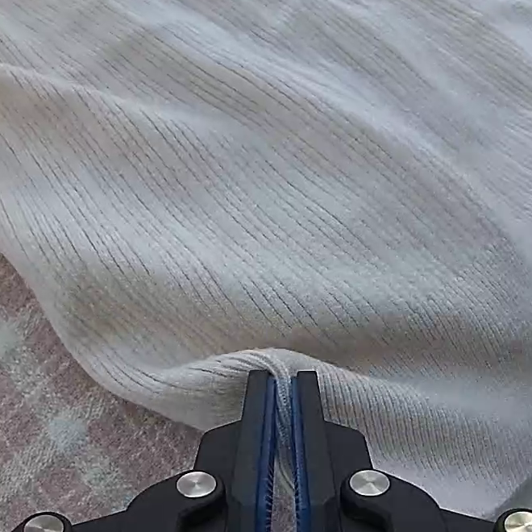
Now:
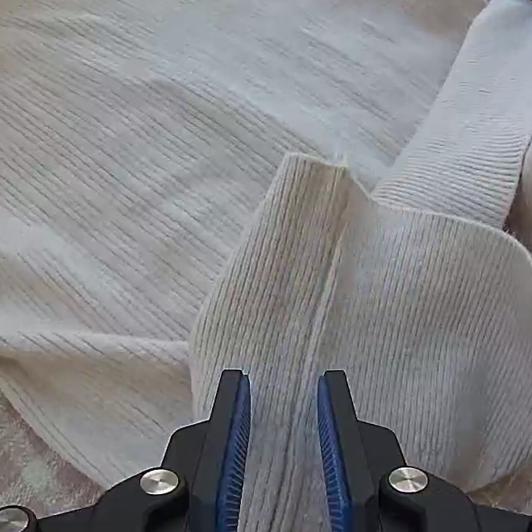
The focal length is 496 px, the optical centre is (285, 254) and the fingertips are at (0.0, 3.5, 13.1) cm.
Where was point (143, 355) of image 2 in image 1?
[69, 91]
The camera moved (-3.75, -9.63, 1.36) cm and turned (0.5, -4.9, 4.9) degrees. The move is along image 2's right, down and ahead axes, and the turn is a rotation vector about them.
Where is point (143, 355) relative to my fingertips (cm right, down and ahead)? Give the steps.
In image 1: (69, 91)
Lens distortion: too large to triangulate
Depth ≈ 17.5 cm
Right of the camera ≈ -5.2 cm
Down from the camera ≈ 3.7 cm
Offset = (right, down, depth) - fingertips = (-5.2, 3.7, 17.5) - (0.0, 3.5, 13.1) = (-5.2, 0.2, 4.4) cm
If I closed now, would that point be between the fingertips? no
